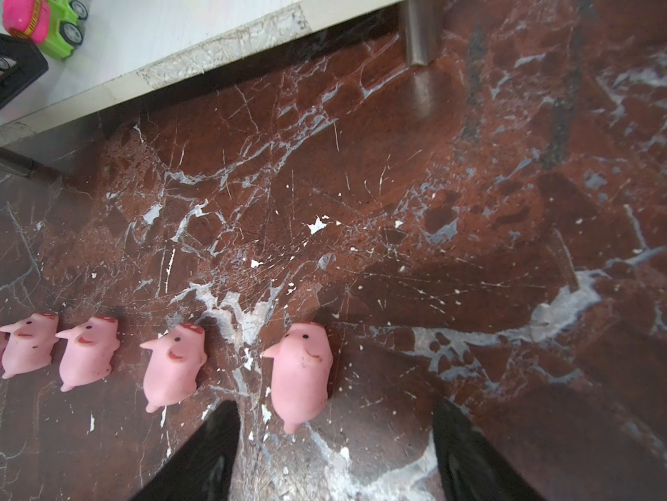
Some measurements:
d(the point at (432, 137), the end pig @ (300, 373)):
14.4 centimeters
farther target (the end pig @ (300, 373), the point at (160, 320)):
The point at (160, 320)
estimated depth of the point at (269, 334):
17.9 centimeters
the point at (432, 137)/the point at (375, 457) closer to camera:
The point at (375, 457)
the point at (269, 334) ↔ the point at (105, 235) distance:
19.7 centimeters
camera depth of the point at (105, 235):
25.9 centimeters
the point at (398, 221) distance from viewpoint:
16.4 centimeters
